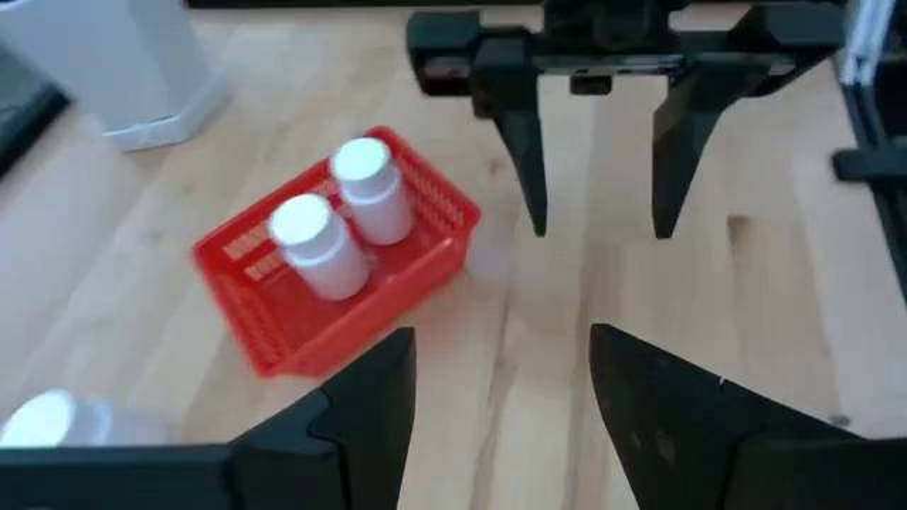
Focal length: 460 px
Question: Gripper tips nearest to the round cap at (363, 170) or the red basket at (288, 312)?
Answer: The round cap

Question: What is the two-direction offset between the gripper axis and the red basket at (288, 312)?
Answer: Left by 12.7 cm, then down by 8.6 cm

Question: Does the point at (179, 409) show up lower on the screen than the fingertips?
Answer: Yes

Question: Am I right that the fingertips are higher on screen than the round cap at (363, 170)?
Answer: No

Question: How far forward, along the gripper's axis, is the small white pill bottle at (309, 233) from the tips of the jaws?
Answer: Roughly 15.2 cm

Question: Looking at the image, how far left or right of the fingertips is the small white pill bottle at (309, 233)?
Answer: Left by 9.4 cm

